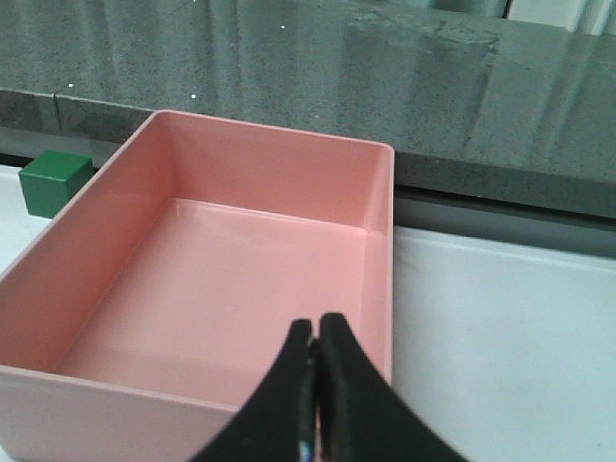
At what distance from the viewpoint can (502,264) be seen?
55.9 centimetres

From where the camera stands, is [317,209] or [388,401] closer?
[388,401]

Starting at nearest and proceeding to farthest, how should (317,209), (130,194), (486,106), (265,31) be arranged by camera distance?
(130,194) → (317,209) → (486,106) → (265,31)

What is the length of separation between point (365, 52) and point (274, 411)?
76.5cm

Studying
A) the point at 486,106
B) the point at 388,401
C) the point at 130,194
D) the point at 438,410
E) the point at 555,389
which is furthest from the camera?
the point at 486,106

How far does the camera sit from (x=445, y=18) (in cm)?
98.5

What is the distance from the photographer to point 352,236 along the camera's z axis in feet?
1.845

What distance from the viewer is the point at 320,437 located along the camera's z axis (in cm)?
10.5

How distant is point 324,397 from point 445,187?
48.5cm

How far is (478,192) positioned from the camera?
0.550m

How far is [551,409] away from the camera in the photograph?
1.374 feet

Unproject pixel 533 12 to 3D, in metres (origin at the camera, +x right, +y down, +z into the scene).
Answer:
(0.442, -0.428, 1.028)

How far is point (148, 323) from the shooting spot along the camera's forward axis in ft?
1.433

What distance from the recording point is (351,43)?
80.5cm

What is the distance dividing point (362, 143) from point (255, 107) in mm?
135

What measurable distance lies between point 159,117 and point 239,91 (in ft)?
0.389

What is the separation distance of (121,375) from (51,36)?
0.489 meters

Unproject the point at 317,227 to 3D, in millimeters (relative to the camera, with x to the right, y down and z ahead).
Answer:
(10, -4, 567)

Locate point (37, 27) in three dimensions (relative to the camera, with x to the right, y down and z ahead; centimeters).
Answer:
(-35.4, -26.6, 69.5)

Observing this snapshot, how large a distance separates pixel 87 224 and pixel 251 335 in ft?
0.509

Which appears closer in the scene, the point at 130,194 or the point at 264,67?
the point at 130,194

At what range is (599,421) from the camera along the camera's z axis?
41.4 centimetres

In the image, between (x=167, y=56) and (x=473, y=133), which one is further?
(x=167, y=56)
